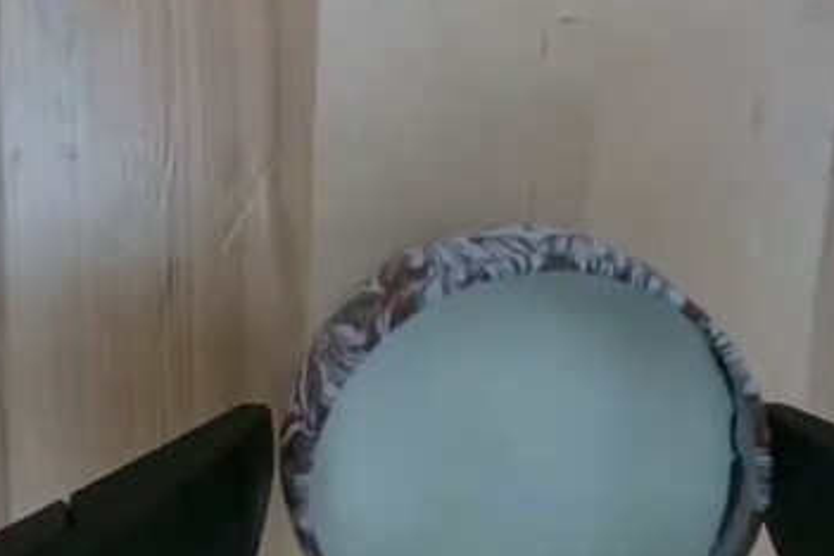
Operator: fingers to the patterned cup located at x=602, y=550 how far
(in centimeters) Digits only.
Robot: 2.0
